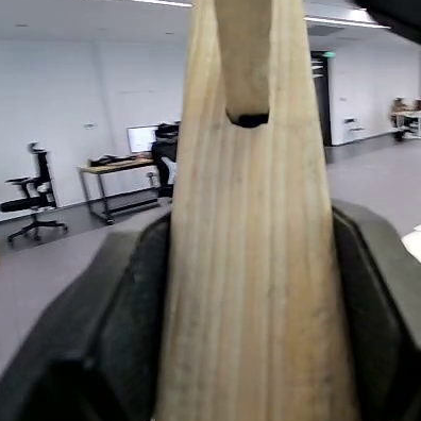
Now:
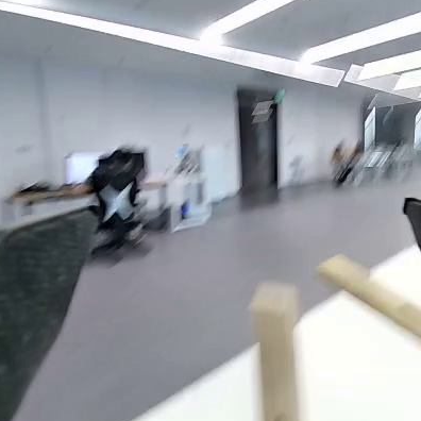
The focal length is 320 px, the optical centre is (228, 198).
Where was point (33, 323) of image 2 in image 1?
on the gripper
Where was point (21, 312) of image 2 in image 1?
on the gripper
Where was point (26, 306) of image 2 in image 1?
on the gripper
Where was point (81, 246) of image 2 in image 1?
on the gripper
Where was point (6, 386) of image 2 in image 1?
on the gripper
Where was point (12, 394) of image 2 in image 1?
on the gripper
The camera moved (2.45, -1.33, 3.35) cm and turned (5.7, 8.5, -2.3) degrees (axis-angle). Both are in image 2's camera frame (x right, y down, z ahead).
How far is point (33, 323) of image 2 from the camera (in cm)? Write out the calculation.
Same point in image 1: it moves with the camera, so can't triangulate
Estimated depth: about 6.5 cm
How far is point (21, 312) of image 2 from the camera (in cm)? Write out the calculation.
Same point in image 1: it moves with the camera, so can't triangulate
Estimated depth: about 6.3 cm
